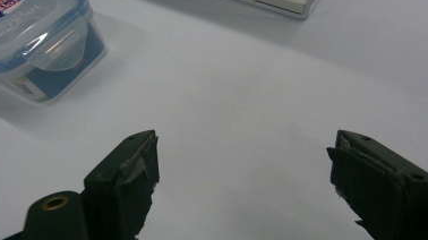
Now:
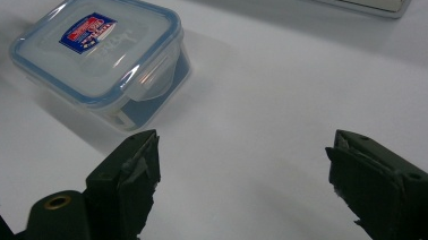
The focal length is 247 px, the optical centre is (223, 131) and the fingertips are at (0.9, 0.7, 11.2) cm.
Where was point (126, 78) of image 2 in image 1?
[29, 46]
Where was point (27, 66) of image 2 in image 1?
out of view
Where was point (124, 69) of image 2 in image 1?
[28, 39]
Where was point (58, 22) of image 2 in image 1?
out of view
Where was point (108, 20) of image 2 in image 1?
out of view
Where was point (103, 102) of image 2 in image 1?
[4, 67]
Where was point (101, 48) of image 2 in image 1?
[6, 20]
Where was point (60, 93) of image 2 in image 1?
out of view
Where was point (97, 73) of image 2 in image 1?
[0, 41]
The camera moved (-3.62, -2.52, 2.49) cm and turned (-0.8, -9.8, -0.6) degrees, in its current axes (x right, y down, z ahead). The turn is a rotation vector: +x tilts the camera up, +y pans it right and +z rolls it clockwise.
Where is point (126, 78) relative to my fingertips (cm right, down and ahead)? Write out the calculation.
In image 1: (29, 46)
Lens distortion: small
Corrected for the turn = (29, 46) rotated by (0.8, 9.8, 0.6) degrees = (90, 50)
Disparity in x = 90 - 126 = -36 px
Pixels from centre = 90 - 223 = -133 px
Depth = (focal length * move right - pixels from centre * move ahead) / disparity = (247 * (-3.62) - (-133) * 2.49) / (-36) = (-894.14 - (-331.17)) / (-36) = -562.97 / (-36) = 15.6 cm
Right of the camera = (x - centre x) * depth / focal length = (126 - 223) * 15.6 / 247 = -6.1 cm
Down from the camera = (y - centre y) * depth / focal length = (78 - 131) * 15.6 / 247 = -3.3 cm
From the fingertips = (right, down, depth) - fingertips = (-6.1, -3.3, 15.6) - (0.9, 0.7, 11.2) = (-7.0, -4.0, 4.4) cm
Between the fingers? no
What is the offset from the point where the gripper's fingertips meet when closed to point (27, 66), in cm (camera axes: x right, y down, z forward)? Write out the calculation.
In image 1: out of view, so can't triangulate
Estimated depth ~ 17.5 cm
Right of the camera ~ -14.1 cm
Down from the camera ~ -4.7 cm
From the fingertips = (right, down, depth) - fingertips = (-14.1, -4.7, 17.5) - (0.9, 0.7, 11.2) = (-15.0, -5.4, 6.3) cm
Between the fingers? no
